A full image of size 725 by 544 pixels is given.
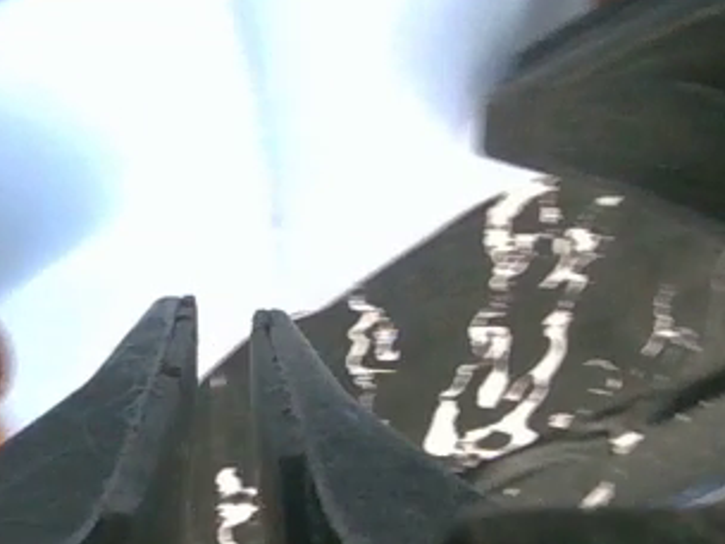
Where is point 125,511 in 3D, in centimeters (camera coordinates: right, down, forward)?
(-1.8, 1.8, 7.6)

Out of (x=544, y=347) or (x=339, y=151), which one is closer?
(x=339, y=151)

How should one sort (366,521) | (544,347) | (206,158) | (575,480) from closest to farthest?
(366,521) < (206,158) < (544,347) < (575,480)

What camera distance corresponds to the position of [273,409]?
0.341 feet

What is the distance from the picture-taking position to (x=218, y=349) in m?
0.215

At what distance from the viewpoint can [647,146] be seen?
17.2 cm

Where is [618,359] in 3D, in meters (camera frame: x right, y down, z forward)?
(0.076, 0.026, 0.325)

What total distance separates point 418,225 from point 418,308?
0.038 metres

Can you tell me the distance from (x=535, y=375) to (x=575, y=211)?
0.064m

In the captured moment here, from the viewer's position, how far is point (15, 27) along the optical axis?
13.4cm

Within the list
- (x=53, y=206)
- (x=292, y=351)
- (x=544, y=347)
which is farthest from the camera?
(x=544, y=347)

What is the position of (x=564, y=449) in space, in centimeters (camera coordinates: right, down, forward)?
(6.5, 5.8, 35.3)

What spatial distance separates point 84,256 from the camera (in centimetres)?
16.2

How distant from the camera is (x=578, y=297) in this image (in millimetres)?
289

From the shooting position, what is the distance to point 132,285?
174mm

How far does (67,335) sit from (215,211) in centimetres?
3.4

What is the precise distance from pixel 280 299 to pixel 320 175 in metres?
0.034

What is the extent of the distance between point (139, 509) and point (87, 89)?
84 millimetres

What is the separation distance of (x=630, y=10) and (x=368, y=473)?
0.339 feet

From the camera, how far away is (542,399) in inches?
12.56

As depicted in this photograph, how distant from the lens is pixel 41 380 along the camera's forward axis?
0.554 ft

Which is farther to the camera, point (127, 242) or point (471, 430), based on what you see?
point (471, 430)

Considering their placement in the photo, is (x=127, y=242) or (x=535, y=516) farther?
(x=127, y=242)
